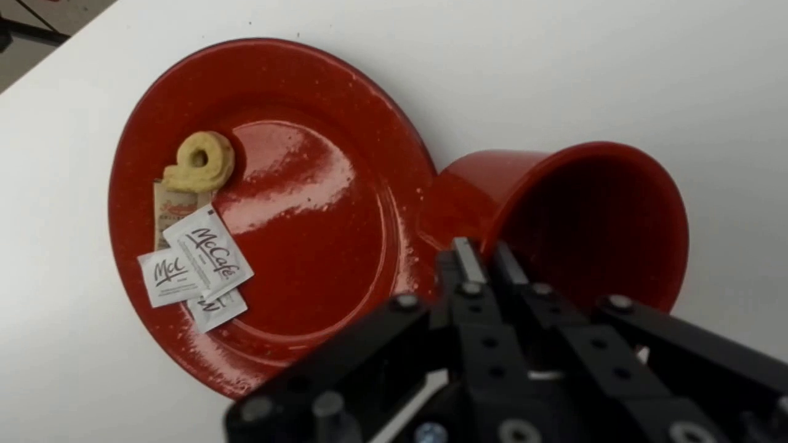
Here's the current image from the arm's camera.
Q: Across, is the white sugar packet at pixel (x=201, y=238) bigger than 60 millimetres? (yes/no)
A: No
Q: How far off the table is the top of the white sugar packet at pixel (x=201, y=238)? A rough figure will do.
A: Approx. 20 millimetres
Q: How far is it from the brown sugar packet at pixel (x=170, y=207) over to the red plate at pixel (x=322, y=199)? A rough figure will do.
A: Approx. 121 millimetres
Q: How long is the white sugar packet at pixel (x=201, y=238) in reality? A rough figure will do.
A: Approx. 64 millimetres
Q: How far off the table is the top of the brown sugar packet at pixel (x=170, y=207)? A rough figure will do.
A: Approx. 18 millimetres
